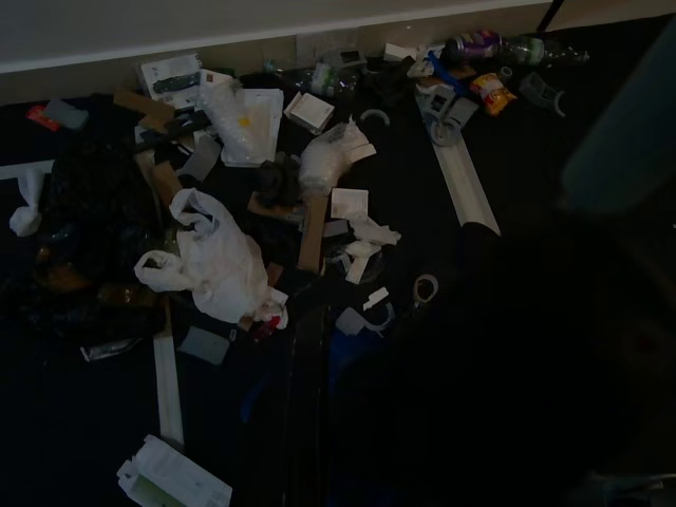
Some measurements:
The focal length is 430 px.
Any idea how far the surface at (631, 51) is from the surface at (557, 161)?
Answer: about 0.349m
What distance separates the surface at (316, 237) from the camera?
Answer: about 0.697m
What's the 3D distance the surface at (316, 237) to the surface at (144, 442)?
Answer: about 0.391m
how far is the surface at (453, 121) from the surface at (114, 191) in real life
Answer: about 0.591m
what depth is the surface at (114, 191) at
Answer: about 0.656m
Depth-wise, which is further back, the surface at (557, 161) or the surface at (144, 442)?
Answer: the surface at (557, 161)
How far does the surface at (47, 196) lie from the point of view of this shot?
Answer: about 0.707m
